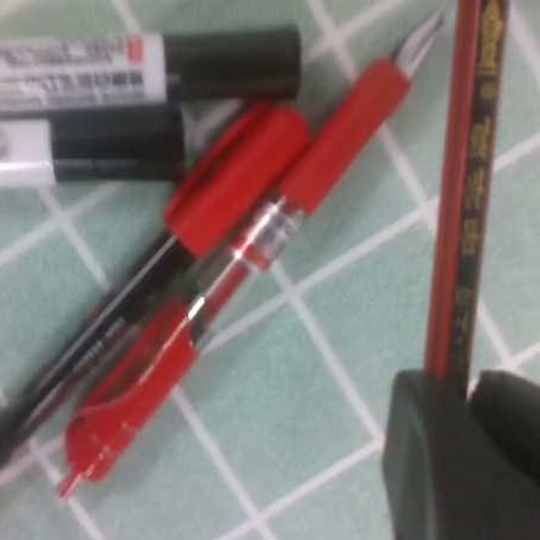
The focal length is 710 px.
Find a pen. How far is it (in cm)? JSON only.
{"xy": [18, 77], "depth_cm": 16.0}
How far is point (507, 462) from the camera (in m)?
0.078
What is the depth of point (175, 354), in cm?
17.9
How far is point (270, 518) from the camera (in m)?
0.197
